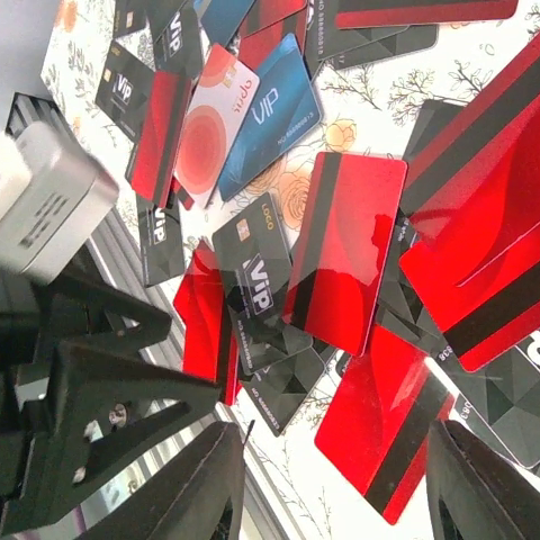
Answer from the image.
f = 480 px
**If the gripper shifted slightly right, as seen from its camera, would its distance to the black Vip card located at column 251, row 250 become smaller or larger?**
larger

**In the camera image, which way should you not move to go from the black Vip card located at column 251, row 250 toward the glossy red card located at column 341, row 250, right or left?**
left

